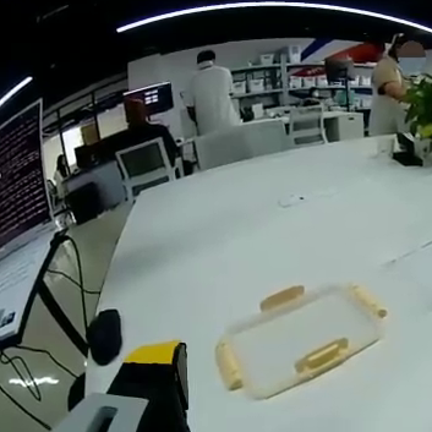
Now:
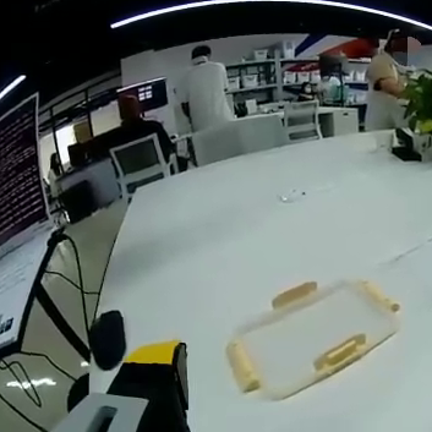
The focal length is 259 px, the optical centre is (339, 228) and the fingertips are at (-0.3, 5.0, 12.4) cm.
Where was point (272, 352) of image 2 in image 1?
[259, 353]
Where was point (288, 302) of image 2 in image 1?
[275, 305]
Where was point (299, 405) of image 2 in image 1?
[282, 405]
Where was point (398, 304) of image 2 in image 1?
[385, 310]
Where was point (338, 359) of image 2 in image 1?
[319, 362]
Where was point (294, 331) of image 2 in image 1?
[281, 333]
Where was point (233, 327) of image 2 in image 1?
[225, 327]
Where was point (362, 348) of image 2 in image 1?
[345, 352]
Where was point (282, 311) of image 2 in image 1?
[270, 314]
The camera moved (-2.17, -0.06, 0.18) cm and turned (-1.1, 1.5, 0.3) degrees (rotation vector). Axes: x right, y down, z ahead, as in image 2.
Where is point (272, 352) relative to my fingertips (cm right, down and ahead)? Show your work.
Same point in image 1: (259, 353)
Lens distortion: too large to triangulate
Depth ≈ 25.7 cm
Right of the camera ≈ -7.4 cm
Down from the camera ≈ 13.8 cm
Offset = (right, down, depth) − fingertips = (-7.4, 13.8, 25.7) − (-0.3, 5.0, 12.4) = (-7.1, 8.8, 13.3) cm
Between the fingers? no
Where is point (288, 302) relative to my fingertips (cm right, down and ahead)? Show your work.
Same point in image 1: (275, 305)
Lens distortion: too large to triangulate
Depth ≈ 29.9 cm
Right of the camera ≈ -6.2 cm
Down from the camera ≈ 9.0 cm
Offset = (right, down, depth) − fingertips = (-6.2, 9.0, 29.9) − (-0.3, 5.0, 12.4) = (-5.9, 4.0, 17.5) cm
Between the fingers? no
